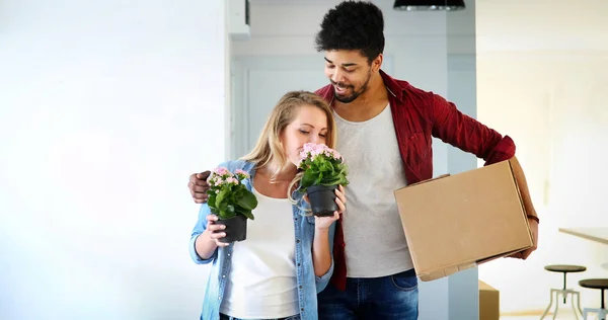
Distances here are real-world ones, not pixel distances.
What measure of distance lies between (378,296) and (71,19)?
187cm

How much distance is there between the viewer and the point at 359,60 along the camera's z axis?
224cm

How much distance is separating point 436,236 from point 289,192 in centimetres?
40

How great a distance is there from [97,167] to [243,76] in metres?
0.77

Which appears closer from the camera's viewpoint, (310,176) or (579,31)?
(310,176)

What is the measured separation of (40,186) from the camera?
337 cm

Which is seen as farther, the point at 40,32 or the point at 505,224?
the point at 40,32

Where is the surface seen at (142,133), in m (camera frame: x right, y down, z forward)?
(-0.66, -0.11, 3.33)

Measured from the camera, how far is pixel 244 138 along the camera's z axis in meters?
3.64

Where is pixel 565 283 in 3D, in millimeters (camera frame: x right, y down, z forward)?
(1155, 543, 3574)

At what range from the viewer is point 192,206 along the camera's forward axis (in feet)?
11.0

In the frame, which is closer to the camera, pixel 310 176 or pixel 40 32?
pixel 310 176

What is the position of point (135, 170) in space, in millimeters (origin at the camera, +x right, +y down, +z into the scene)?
(-695, 44, 3338)

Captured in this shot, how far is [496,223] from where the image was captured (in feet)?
6.88

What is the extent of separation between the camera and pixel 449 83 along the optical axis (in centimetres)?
362

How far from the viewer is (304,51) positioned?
12.1 ft

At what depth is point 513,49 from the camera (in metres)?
3.51

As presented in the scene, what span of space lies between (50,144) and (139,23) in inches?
24.5

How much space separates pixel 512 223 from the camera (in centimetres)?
210

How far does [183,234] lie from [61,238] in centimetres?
52

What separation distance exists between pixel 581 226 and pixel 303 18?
5.03ft
